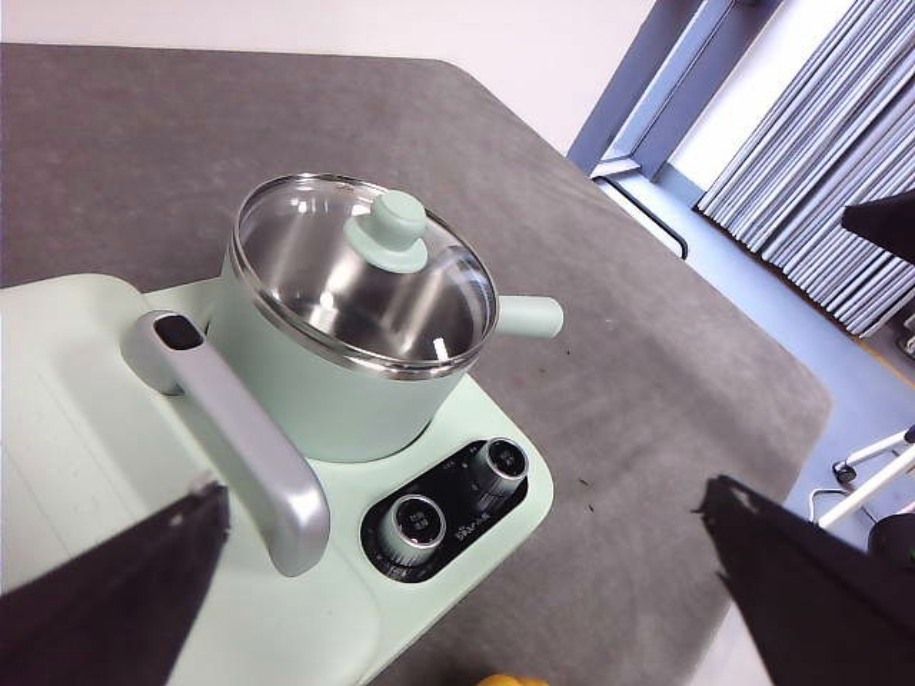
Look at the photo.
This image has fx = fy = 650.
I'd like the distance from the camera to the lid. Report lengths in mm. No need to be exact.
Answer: 349
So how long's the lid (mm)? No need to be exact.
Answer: 152
